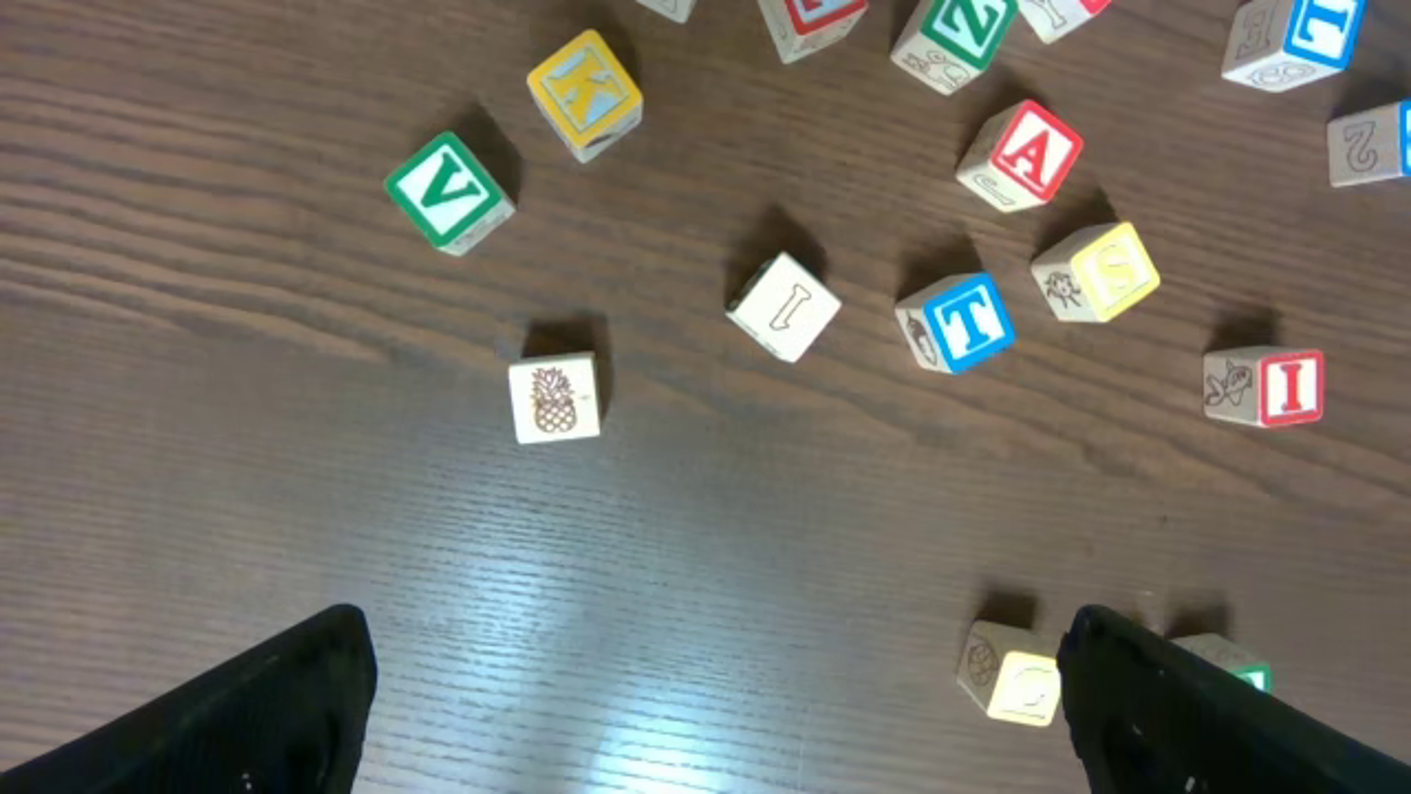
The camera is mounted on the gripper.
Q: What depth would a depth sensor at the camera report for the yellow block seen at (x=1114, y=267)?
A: 28.0 cm
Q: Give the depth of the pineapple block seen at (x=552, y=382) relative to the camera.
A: 26.0 cm
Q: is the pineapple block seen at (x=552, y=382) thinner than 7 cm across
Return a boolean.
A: True
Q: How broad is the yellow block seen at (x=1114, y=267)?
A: 3.0 cm
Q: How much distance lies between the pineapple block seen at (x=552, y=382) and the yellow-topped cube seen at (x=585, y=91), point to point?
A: 10.3 cm
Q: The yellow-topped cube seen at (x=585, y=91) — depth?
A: 24.9 cm
